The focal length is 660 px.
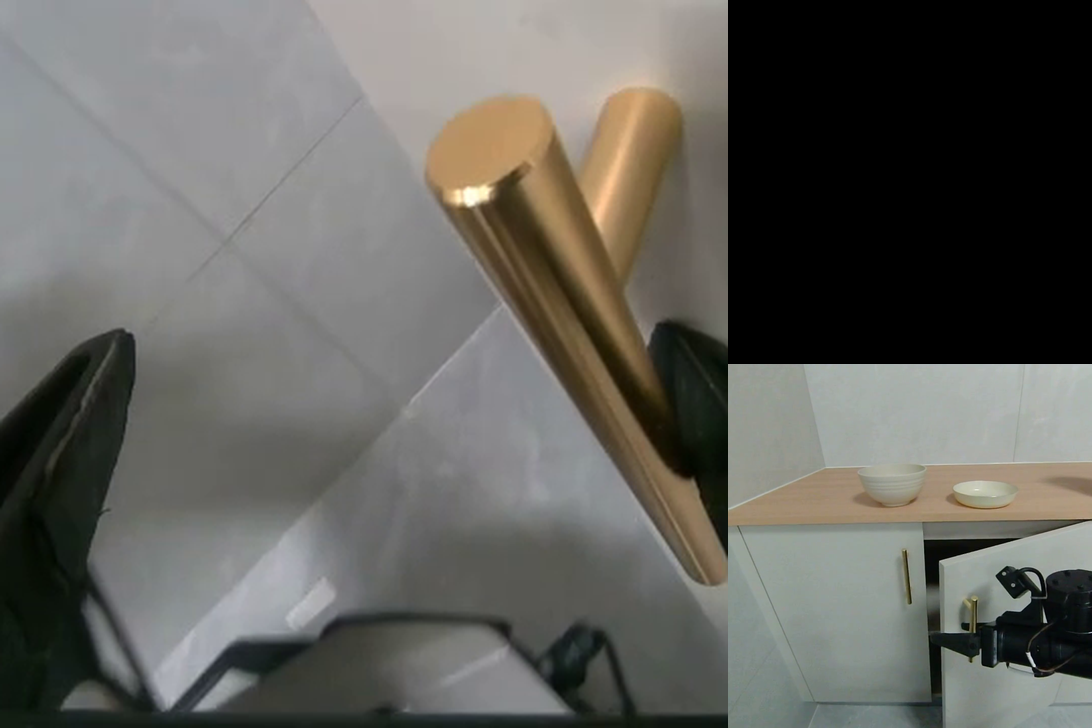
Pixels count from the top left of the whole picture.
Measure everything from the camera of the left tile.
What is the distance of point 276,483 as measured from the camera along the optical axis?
0.83m

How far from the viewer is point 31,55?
0.46 metres

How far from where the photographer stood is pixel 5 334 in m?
0.56

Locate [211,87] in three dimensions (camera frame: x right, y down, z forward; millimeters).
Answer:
(-123, -223, 527)

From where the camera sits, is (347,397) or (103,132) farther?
(347,397)

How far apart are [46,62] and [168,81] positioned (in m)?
0.09

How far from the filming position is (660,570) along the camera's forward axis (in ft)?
2.23

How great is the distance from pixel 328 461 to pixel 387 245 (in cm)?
30.0

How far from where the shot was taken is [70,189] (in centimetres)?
52.0

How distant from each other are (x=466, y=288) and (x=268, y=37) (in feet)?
1.22

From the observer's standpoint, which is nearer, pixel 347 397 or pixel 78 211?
pixel 78 211

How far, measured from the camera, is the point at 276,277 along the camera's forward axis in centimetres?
65.7

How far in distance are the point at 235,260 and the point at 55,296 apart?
16.3 cm

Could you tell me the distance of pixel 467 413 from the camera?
0.87m

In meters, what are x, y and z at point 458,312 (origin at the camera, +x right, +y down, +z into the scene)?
(0.113, -0.062, 0.803)

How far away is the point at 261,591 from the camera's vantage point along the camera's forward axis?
908mm

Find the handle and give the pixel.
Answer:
(589,344)
